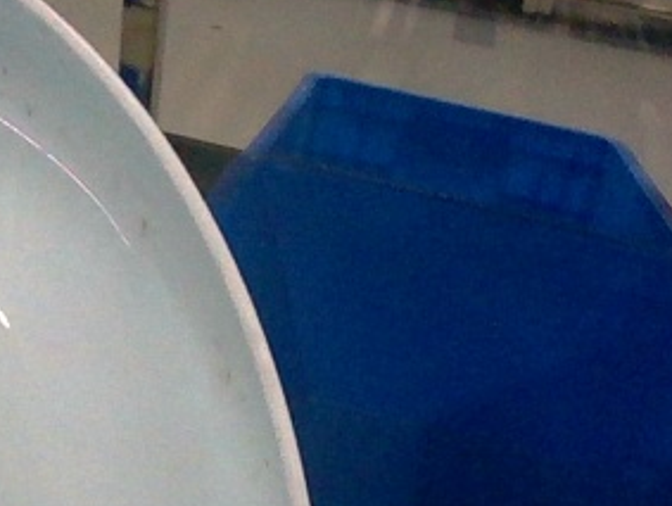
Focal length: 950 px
Point (345, 127) is further than point (32, 283) by how much in cm? Digits only.

92.5

how far away is point (20, 24) from the camera in this shot
(Unit: cm) Digits only.

10.5

Pick the farther one: point (122, 219) or point (267, 367).

point (122, 219)

